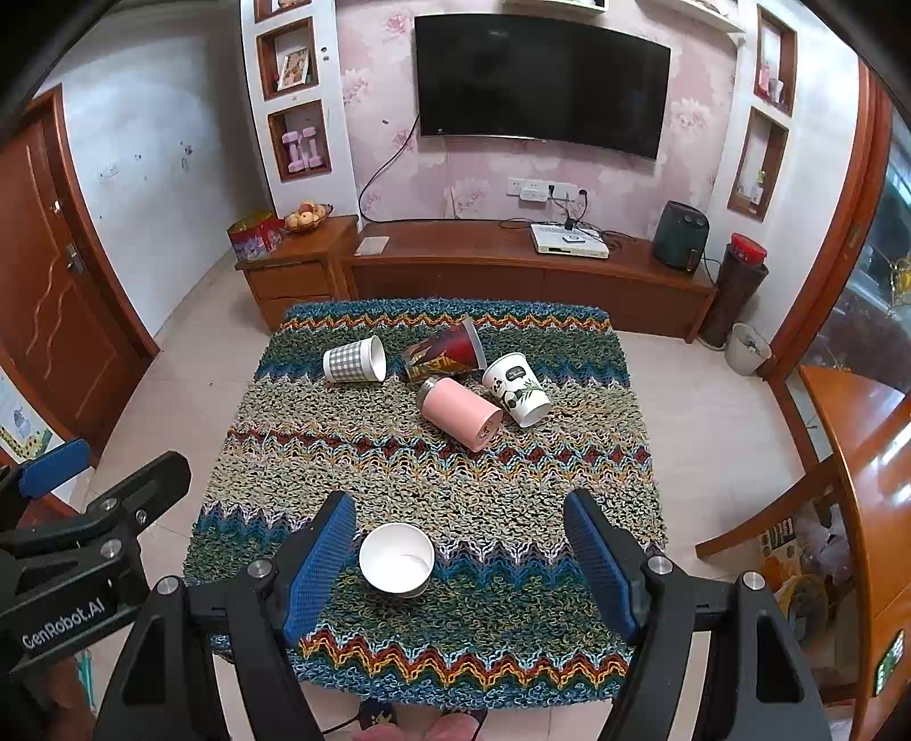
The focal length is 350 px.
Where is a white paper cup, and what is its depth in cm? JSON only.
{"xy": [511, 377], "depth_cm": 46.3}
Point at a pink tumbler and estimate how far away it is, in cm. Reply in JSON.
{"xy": [460, 412], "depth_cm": 43.6}
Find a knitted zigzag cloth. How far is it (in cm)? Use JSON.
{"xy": [504, 626], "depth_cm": 32.8}
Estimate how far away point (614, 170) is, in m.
1.266
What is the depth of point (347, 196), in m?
1.394
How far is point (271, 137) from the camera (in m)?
1.084
